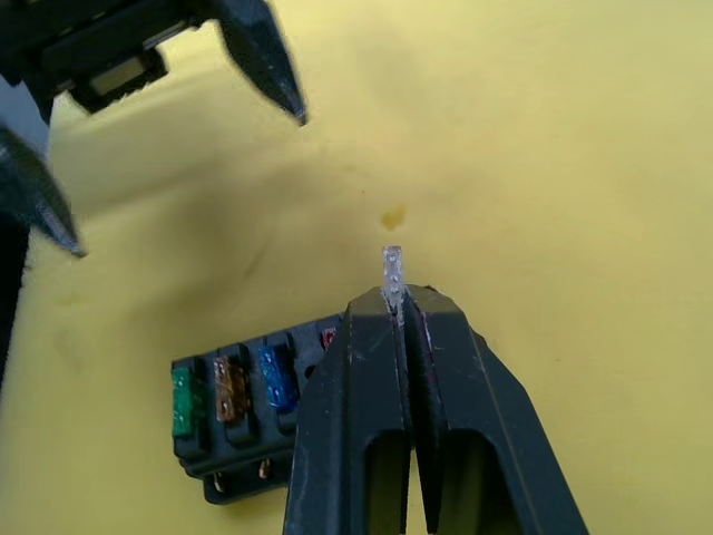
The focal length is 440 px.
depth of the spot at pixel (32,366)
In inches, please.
7.3 inches

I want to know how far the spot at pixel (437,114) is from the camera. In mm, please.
214 millimetres

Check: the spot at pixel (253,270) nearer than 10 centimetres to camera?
No

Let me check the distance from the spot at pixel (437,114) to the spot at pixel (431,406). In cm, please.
17.9 centimetres

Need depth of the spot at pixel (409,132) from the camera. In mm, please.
211 millimetres

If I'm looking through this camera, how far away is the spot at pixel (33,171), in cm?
12.3 centimetres

